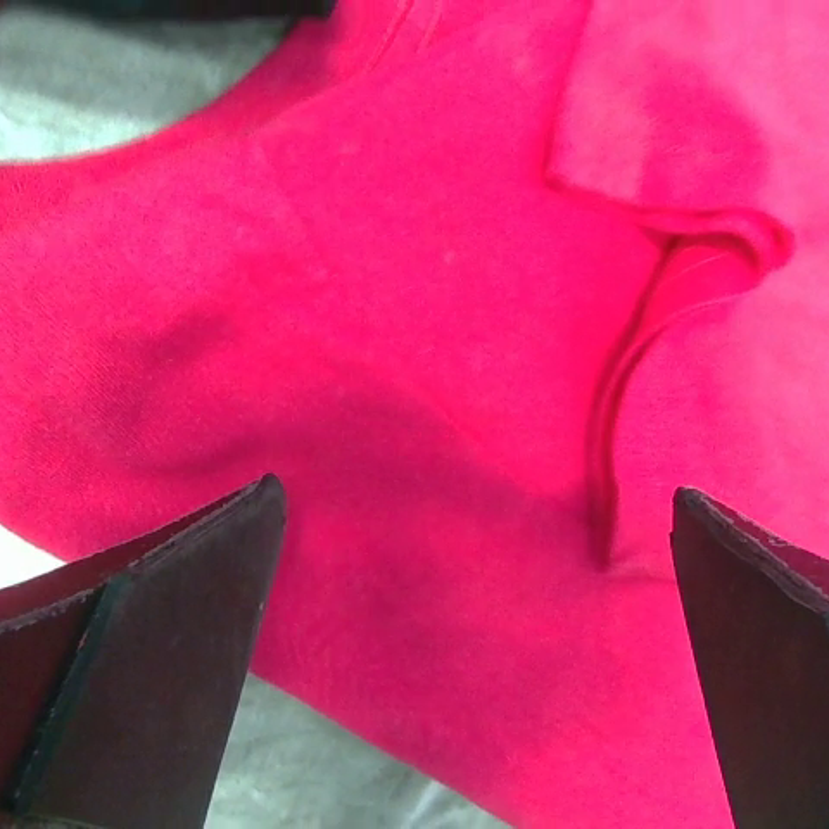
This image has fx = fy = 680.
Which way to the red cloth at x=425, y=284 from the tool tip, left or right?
Left.
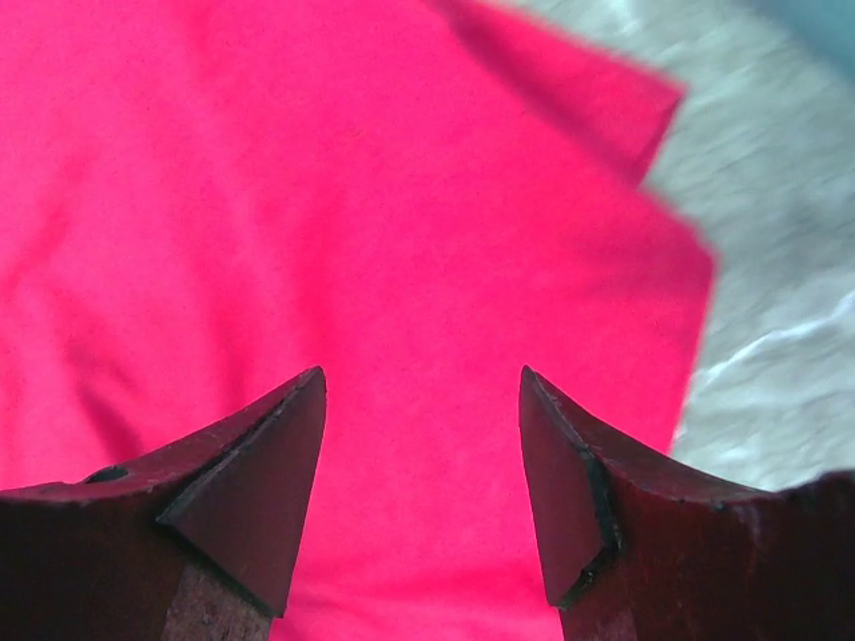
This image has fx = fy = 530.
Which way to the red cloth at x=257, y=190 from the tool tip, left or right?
Left.
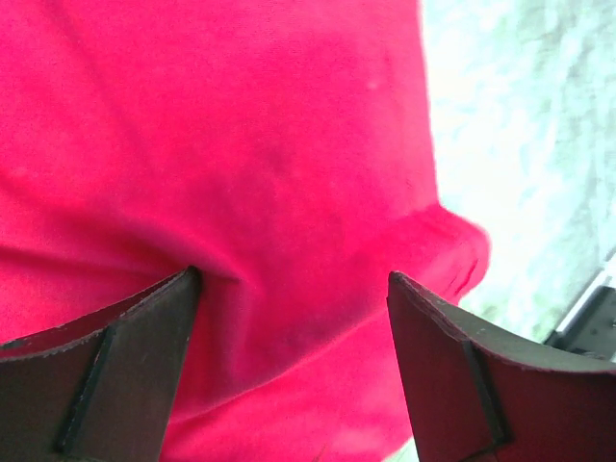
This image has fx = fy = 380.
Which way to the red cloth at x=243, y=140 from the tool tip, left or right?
Left.
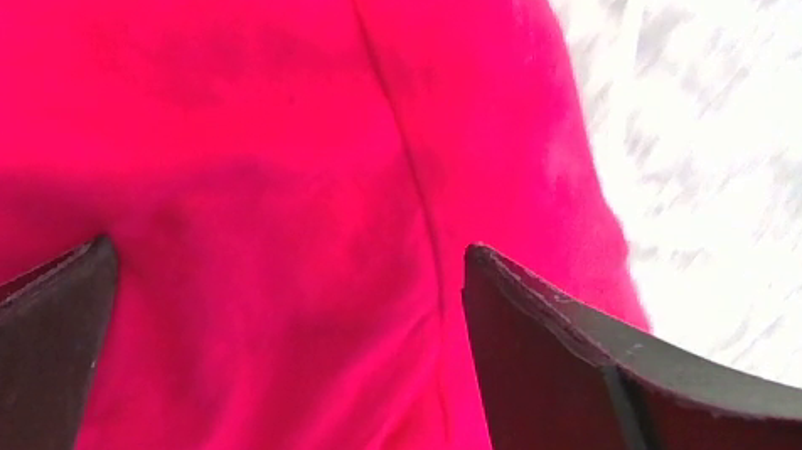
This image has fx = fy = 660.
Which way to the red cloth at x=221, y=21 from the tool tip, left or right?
Left.
